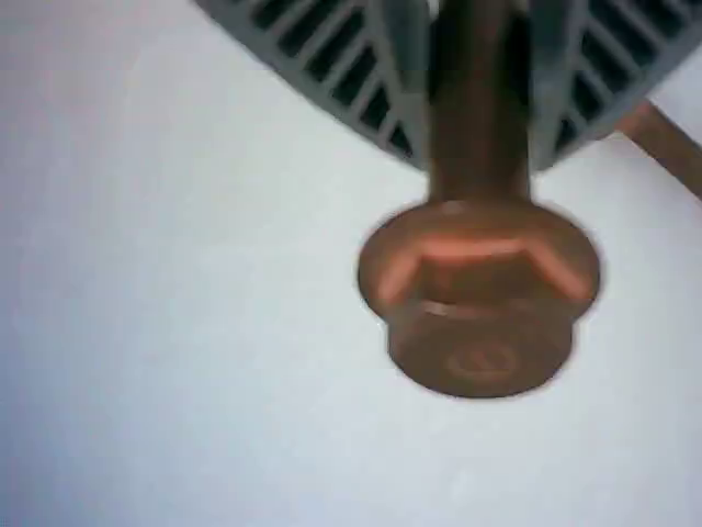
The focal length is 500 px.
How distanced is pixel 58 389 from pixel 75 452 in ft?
0.111

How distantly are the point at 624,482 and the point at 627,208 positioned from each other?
14.3cm

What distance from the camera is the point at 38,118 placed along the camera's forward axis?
271 millimetres

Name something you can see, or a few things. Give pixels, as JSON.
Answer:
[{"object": "copper bolt", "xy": [479, 295]}]

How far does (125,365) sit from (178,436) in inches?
1.81

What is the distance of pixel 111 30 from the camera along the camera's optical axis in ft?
0.903

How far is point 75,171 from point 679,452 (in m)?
0.351

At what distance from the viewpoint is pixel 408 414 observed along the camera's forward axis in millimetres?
260

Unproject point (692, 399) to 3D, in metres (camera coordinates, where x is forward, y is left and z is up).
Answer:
(0.262, -0.186, -0.075)

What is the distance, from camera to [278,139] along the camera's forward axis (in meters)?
0.270

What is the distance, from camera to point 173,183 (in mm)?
266

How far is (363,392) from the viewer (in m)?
0.260

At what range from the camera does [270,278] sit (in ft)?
0.864

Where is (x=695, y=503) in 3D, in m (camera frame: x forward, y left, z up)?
(0.257, -0.186, -0.129)

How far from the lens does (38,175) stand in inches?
10.63
